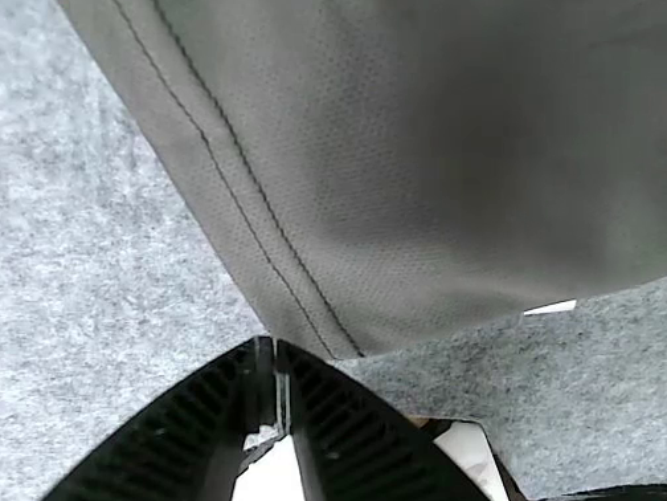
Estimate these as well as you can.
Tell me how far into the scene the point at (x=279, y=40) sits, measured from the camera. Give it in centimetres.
12.9cm
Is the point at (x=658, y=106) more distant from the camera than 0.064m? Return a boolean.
True
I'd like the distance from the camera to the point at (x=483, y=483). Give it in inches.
8.6in
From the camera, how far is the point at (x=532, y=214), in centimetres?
16.2cm
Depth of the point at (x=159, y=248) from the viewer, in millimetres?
159mm
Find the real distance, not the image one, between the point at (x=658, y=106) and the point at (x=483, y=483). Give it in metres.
0.137m
